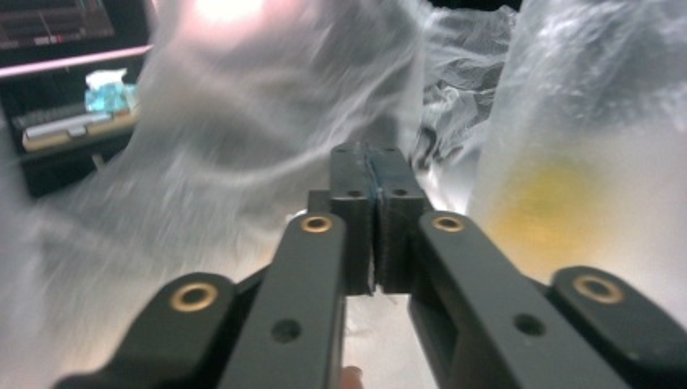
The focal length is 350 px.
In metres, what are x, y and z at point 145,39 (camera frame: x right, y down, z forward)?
(-0.728, -0.568, 1.276)

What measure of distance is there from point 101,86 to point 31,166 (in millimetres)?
388

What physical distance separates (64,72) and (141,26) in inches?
11.80

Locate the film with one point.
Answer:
(243, 146)

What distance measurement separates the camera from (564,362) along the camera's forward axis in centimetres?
4.4

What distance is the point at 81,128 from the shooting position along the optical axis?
0.92 metres

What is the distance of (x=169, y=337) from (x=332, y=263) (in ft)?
0.10

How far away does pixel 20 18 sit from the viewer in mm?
1054

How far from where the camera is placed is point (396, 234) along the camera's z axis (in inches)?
3.37

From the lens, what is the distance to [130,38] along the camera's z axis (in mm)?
1246

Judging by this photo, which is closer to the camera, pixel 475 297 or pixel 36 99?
pixel 475 297

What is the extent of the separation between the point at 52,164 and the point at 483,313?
98.8cm

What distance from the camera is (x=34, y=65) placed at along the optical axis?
1.10m

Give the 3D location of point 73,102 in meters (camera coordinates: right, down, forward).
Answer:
(-0.950, -0.324, 1.225)

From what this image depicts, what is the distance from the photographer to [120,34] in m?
1.23

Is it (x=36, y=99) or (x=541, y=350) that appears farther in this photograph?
(x=36, y=99)

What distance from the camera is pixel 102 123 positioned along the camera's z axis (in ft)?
3.12

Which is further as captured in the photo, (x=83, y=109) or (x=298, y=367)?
(x=83, y=109)
